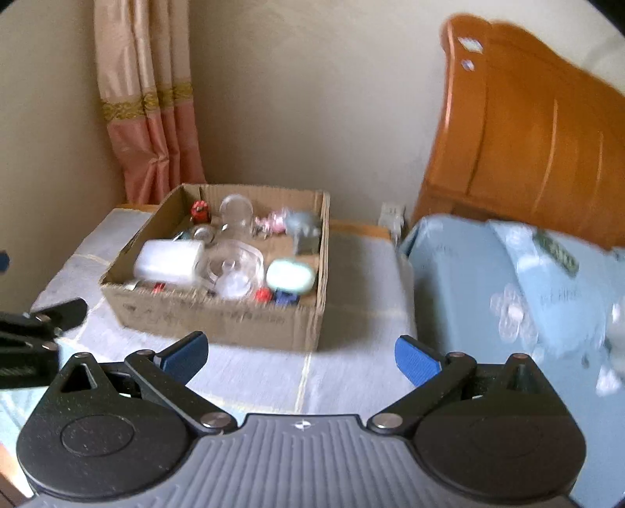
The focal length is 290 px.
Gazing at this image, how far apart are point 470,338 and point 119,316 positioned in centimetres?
56.5

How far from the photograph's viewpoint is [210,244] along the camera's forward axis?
15.54 inches

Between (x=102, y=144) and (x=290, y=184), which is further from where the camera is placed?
(x=290, y=184)

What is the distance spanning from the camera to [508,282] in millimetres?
574

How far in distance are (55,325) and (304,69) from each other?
2.925 ft

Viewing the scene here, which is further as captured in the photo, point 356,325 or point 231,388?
point 356,325

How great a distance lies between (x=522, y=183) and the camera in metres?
0.64

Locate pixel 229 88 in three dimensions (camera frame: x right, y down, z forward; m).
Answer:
(-0.235, -0.581, 0.794)

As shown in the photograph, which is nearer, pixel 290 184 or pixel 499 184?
pixel 499 184

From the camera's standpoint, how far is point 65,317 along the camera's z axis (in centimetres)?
12.6

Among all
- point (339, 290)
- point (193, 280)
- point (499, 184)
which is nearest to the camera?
point (193, 280)

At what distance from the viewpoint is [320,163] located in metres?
0.93

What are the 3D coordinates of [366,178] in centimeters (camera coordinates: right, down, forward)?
(22.0, -30.3, 94.4)

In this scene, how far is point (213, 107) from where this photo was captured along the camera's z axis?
0.84 meters

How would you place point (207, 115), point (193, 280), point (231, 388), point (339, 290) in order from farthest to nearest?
point (207, 115) > point (339, 290) > point (193, 280) > point (231, 388)

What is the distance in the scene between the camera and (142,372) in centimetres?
7.3

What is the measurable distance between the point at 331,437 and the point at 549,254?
77.9cm

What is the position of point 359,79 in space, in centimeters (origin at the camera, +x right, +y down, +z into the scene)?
(16.9, -56.2, 72.6)

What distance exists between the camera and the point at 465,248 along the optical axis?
2.143 feet

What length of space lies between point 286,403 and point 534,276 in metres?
0.62

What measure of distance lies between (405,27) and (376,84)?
21.4 centimetres

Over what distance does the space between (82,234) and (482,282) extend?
1013 mm

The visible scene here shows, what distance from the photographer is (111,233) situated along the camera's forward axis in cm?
44.8
